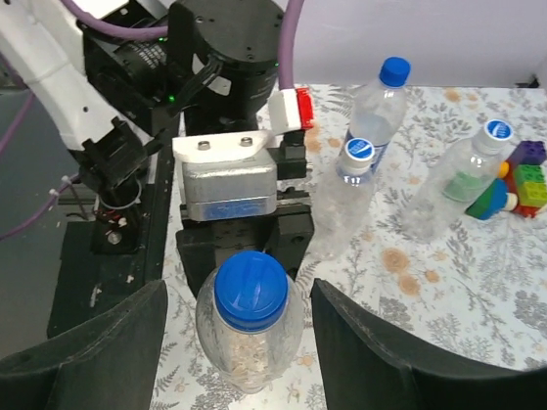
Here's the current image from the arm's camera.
camera range to the bottle @ (x=468, y=168) (inches) = 17
the bottle @ (x=468, y=168) offset from gripper (L/R) (inches; positive means right) = +10
